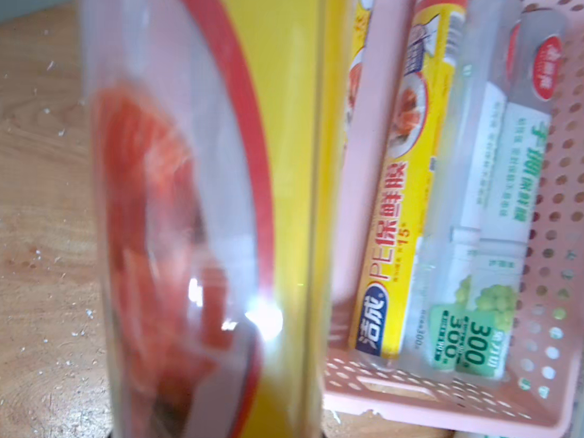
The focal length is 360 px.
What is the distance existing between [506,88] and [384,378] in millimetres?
241

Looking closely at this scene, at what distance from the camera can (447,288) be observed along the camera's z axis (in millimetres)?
317

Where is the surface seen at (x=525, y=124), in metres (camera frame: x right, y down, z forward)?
(0.185, -0.072, 0.350)

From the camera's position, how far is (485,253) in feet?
1.089

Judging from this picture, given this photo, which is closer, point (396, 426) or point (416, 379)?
point (416, 379)

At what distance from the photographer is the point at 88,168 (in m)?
0.247

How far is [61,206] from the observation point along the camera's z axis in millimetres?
238

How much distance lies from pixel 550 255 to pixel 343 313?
0.172m

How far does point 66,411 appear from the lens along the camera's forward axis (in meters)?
0.236

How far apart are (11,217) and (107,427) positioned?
0.167 metres

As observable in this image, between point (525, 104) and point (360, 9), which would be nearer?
point (360, 9)

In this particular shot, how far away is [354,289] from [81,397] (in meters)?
0.242

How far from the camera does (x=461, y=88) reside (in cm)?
33.6

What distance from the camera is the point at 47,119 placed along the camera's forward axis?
9.27 inches

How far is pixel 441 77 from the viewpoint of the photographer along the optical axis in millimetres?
323

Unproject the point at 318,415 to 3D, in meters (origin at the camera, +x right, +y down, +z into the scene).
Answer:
(0.004, 0.034, 0.068)

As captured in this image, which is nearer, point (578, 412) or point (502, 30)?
point (502, 30)

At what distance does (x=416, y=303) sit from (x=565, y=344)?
4.38 inches

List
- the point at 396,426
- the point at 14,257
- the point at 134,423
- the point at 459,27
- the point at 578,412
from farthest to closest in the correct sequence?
the point at 578,412 > the point at 396,426 > the point at 459,27 > the point at 14,257 > the point at 134,423

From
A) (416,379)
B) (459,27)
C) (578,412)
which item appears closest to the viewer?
(416,379)

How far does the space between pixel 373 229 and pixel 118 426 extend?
0.286m

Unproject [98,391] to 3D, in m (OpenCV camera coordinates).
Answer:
(-0.148, 0.125, 0.246)

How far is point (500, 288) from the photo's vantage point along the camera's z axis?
33.8 centimetres
